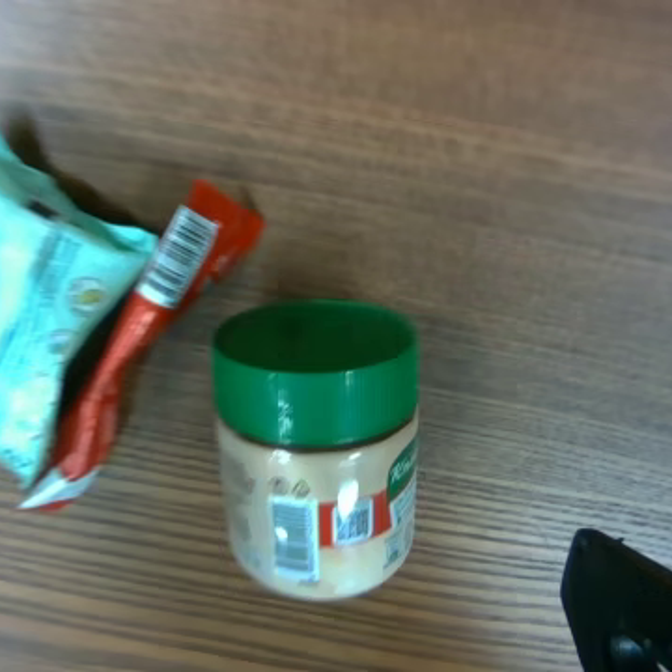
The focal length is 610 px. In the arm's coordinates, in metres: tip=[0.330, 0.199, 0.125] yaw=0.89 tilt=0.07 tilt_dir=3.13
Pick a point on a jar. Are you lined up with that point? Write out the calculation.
Jar: pixel (312, 357)
Where the gripper would land: (286, 353)
Gap right in the image ≈ 0.008 m
Gap up in the image ≈ -0.002 m
Image right, in the arm's axes = (cos(yaw), sin(yaw)) = (cos(0.89), sin(0.89)) = (0.629, 0.777)
Image up, in the arm's axes = (-sin(yaw), cos(yaw)) = (-0.777, 0.629)
Move = gap right × image right + gap up × image up = 0.008 × (0.629, 0.777) + (-0.002) × (-0.777, 0.629) = (0.007, 0.005) m
New position = tip + move = (0.330, 0.199) + (0.007, 0.005) = (0.337, 0.204) m
Length of the move = √(0.007² + 0.005²) = 0.009 m
Lined up (within 0.02 m)? 0.009 < 0.02, so yes
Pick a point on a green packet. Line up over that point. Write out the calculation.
Green packet: pixel (23, 267)
Where the gripper would land: (286, 353)
Gap right in the image ≈ -0.082 m
Gap up in the image ≈ 0.017 m
Image right, in the arm's axes = (cos(yaw), sin(yaw)) = (cos(0.89), sin(0.89)) = (0.629, 0.777)
Image up, in the arm's axes = (-sin(yaw), cos(yaw)) = (-0.777, 0.629)
Move = gap right × image right + gap up × image up = -0.082 × (0.629, 0.777) + 0.017 × (-0.777, 0.629) = (-0.065, -0.053) m
New position = tip + move = (0.330, 0.199) + (-0.065, -0.053) = (0.265, 0.146) m
Length of the move = √((-0.065)² + (-0.053)²) = 0.084 m
Already lined up (within 0.02 m)? 0.084 ≥ 0.02, so no
